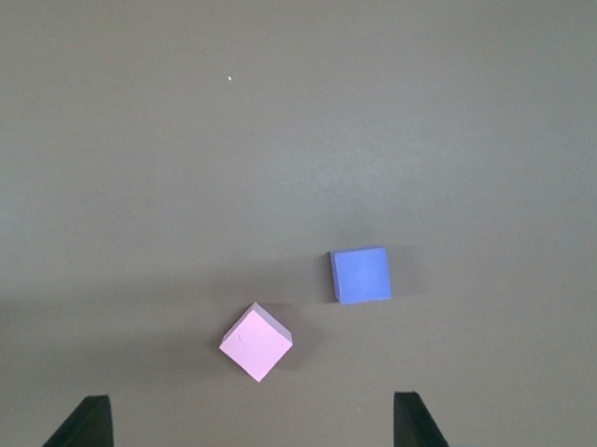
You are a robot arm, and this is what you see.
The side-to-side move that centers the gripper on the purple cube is 103 mm to the right.
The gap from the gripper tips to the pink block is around 394 mm.
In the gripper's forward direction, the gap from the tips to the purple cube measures 381 mm.
